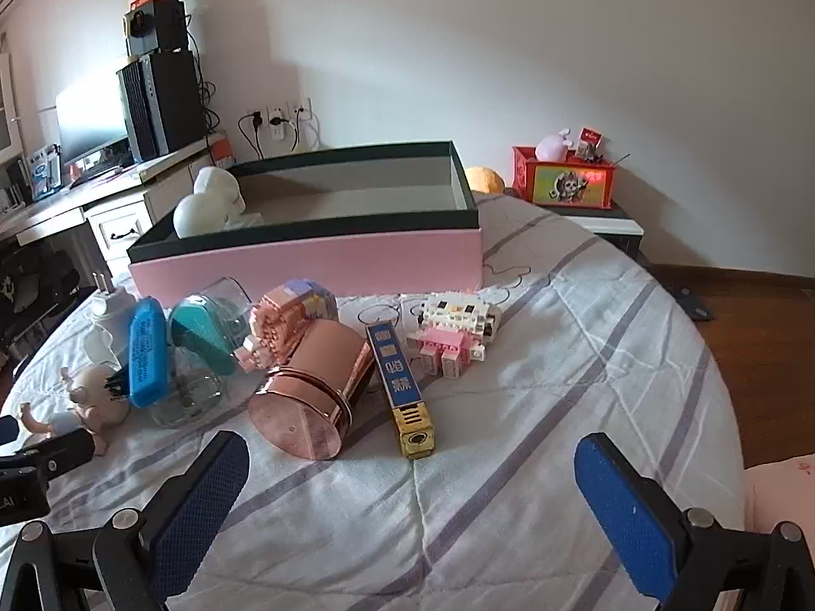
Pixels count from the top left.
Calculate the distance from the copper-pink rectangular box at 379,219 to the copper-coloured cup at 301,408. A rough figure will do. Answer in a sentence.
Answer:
In the real scene, the copper-pink rectangular box at 379,219 and the copper-coloured cup at 301,408 are separated by 5 in, point to point.
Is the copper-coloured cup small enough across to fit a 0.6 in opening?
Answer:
No.
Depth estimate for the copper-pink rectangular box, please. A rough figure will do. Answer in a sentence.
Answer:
Measured from the camera, the copper-pink rectangular box is 9 in away.
